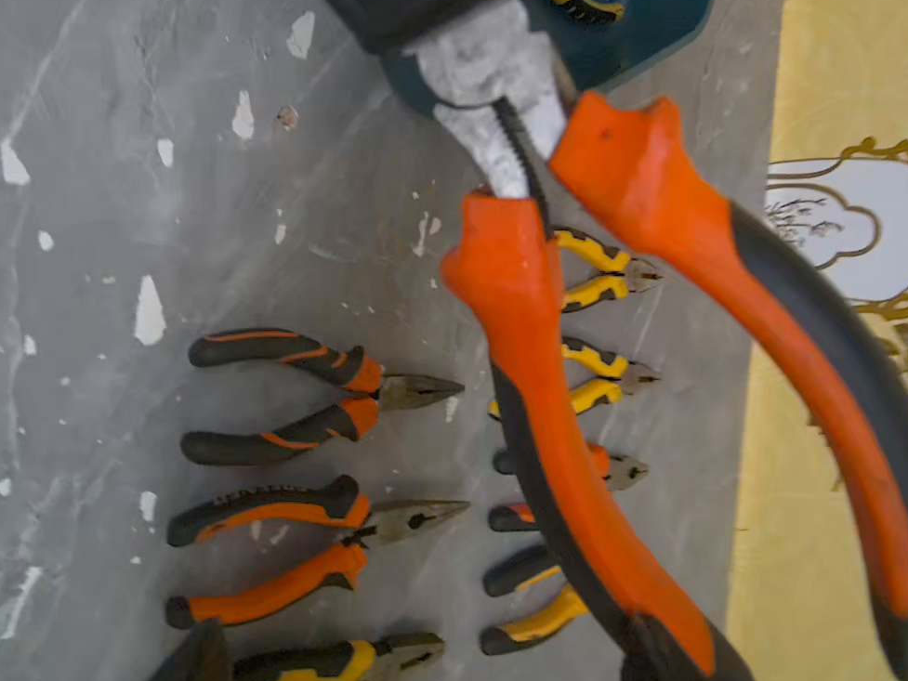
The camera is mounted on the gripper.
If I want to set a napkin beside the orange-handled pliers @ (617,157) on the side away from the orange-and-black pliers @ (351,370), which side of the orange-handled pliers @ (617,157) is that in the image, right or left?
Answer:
Right.
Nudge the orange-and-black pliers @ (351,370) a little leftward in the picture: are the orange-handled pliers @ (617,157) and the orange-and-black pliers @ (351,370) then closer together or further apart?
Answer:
Further apart.
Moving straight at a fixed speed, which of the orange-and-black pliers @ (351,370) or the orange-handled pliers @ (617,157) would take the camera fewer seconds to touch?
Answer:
The orange-handled pliers.
